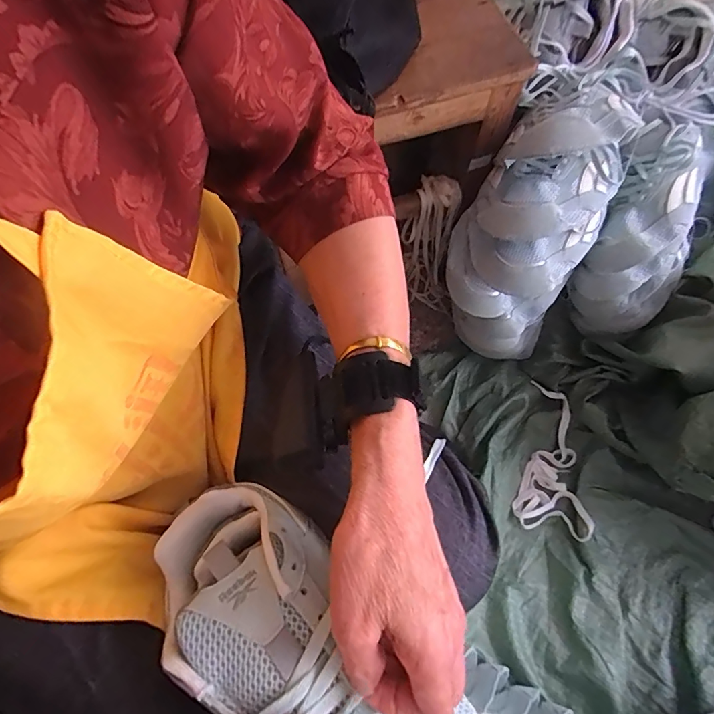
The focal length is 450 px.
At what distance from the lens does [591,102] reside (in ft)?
1.83

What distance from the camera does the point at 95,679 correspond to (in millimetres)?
268

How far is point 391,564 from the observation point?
0.21 m

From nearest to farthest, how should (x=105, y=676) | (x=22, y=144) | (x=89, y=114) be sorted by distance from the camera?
1. (x=22, y=144)
2. (x=89, y=114)
3. (x=105, y=676)

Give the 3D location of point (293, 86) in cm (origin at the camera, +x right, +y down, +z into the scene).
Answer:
(-3.5, -15.0, 25.0)

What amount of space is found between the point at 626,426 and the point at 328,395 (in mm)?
617

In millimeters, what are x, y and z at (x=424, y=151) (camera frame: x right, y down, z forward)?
(131, -399, 874)

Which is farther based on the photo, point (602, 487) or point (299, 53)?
point (602, 487)

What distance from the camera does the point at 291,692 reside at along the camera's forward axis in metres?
0.24

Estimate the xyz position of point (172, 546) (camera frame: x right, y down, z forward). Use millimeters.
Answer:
(-125, 128, 304)

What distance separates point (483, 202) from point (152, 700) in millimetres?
613

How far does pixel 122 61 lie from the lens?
18.2cm

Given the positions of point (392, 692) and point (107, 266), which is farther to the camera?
point (392, 692)

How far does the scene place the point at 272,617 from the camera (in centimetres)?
26.0

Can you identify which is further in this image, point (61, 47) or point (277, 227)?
point (277, 227)

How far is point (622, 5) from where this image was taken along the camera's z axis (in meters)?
0.64

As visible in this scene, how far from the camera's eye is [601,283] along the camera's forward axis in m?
0.63

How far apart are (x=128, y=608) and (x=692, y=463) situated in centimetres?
62.9

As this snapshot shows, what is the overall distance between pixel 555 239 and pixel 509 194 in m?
0.09

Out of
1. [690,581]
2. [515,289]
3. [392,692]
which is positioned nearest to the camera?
[392,692]

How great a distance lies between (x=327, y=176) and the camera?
0.27 m

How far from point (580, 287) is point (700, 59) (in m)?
0.37

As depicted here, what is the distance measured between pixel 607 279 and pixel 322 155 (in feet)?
1.65
